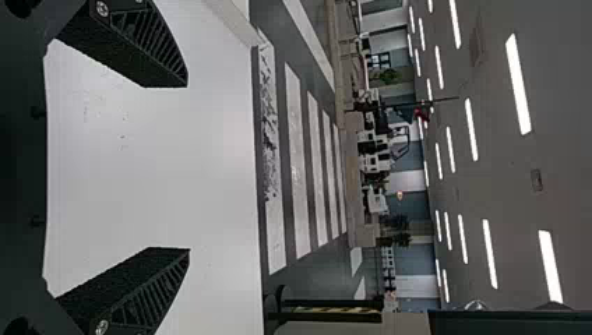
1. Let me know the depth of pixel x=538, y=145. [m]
about 3.454 m
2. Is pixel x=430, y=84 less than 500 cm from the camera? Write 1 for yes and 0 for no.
0
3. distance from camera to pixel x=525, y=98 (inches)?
about 143.2 in
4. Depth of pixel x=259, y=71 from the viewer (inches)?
about 109.6 in
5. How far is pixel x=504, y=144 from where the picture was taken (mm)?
about 4468 mm
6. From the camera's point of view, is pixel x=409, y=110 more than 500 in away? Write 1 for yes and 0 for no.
0
